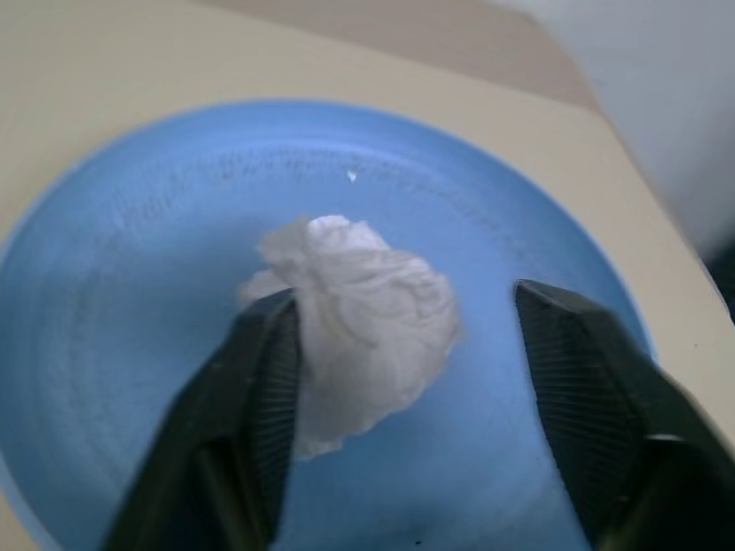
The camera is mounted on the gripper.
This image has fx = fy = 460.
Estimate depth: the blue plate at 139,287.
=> 148 mm
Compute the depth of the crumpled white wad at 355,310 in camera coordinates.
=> 102 mm
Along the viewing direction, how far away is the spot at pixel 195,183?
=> 178 mm
